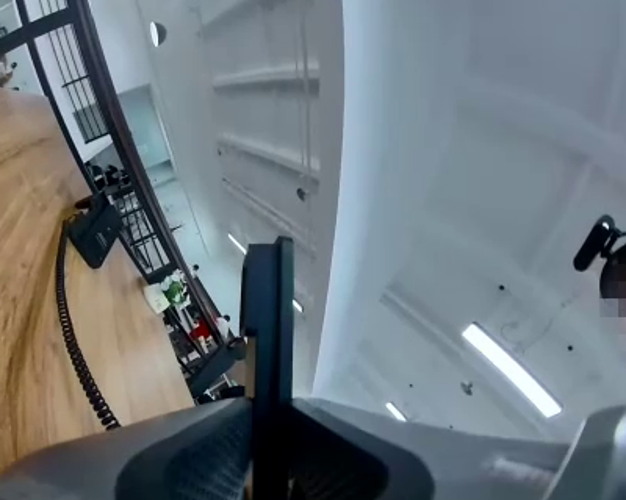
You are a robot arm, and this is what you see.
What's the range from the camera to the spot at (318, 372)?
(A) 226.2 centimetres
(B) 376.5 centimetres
(B)
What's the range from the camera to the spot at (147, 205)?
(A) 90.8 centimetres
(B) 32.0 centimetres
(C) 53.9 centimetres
(A)
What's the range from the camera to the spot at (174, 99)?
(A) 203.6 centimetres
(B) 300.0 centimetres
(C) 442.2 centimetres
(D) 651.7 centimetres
(C)
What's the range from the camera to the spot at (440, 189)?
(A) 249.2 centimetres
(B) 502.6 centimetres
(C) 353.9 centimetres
(A)
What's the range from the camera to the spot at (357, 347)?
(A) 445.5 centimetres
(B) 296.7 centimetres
(A)
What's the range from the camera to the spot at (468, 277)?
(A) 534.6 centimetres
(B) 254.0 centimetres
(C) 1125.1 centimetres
(B)
